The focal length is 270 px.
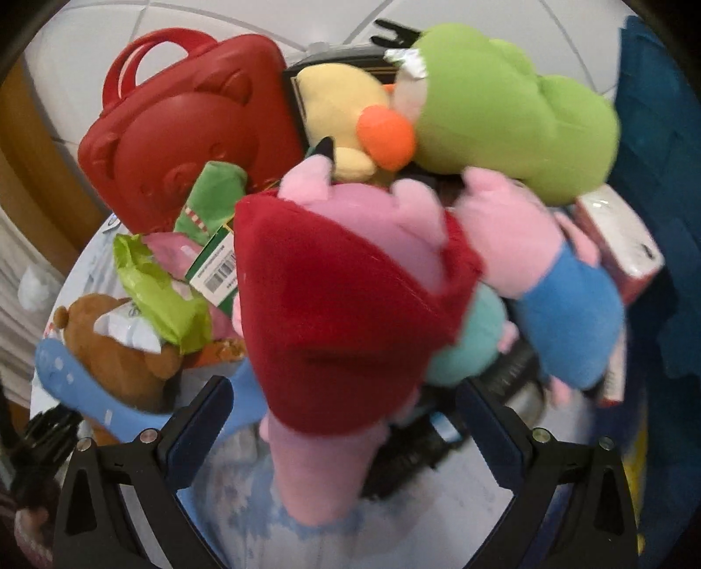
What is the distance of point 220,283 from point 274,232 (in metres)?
0.101

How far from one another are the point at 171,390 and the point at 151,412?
3.4 centimetres

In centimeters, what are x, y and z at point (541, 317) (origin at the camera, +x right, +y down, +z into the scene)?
(12.8, 1.3, 14.3)

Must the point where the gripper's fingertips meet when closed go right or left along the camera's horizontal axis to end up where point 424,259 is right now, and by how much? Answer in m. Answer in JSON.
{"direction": "right", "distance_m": 0.025}

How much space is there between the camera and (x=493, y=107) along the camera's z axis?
0.117 meters

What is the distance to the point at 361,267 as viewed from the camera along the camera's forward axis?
0.073 meters

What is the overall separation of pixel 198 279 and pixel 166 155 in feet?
0.589

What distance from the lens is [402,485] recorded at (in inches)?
6.00

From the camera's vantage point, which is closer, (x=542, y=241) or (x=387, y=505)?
(x=542, y=241)

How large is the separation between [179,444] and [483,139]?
0.701 ft

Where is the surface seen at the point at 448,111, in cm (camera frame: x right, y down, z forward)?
(6.3, -11.4, 12.7)

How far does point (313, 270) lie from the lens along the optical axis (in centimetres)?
7.5

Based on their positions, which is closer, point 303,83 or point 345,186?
point 345,186

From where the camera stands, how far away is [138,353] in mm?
164

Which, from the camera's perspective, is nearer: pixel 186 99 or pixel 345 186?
pixel 345 186

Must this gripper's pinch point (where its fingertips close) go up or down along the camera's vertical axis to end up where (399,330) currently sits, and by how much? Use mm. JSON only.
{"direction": "up", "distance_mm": 27}

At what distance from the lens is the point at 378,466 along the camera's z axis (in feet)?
0.495

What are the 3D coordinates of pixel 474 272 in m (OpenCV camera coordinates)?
(0.051, -0.010, 0.098)

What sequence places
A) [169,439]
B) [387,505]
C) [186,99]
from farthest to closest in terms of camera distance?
[186,99], [387,505], [169,439]

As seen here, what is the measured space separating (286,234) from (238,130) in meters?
0.240

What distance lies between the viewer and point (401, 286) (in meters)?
0.074

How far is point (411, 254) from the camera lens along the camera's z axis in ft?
0.276

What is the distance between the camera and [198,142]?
219 mm

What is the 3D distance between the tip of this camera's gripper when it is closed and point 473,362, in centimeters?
8.0

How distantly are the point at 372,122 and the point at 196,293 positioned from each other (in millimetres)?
162

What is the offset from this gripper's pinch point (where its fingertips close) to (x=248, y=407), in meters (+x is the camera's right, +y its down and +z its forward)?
(-0.074, 0.045, 0.052)

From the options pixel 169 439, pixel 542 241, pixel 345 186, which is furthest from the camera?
pixel 542 241
